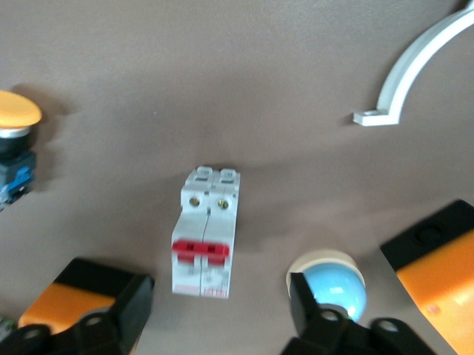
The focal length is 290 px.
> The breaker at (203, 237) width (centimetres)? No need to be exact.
4
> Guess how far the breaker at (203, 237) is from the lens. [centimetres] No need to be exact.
16
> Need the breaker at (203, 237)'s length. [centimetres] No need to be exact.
9
